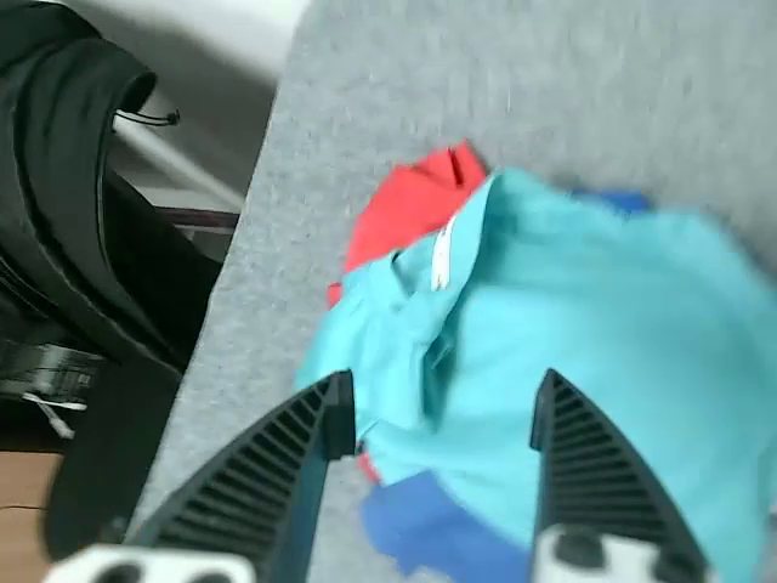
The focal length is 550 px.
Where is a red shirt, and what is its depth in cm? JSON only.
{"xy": [408, 207], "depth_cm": 36.1}
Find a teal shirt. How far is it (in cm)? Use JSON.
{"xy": [607, 329], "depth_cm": 22.8}
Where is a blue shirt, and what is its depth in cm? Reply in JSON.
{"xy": [413, 528], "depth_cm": 28.6}
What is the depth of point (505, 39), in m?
0.398
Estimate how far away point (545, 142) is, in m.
0.365
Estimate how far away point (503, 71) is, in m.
0.393
